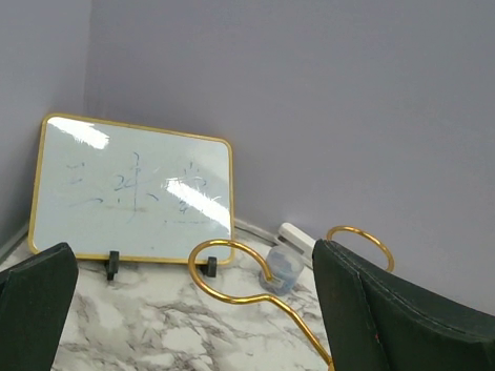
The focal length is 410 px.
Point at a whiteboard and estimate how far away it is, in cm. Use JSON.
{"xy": [133, 190], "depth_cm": 61.3}
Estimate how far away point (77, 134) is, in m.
0.606
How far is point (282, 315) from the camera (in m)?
0.618
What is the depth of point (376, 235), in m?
0.726
